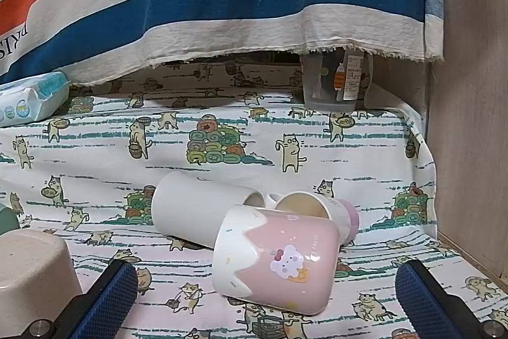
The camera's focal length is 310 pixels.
<question>What is the position of the baby wipes pack expressed in the camera frame? Axes: x right, y down, z forward. Answer in metres.</question>
<answer>-0.349, -0.102, 0.336</answer>
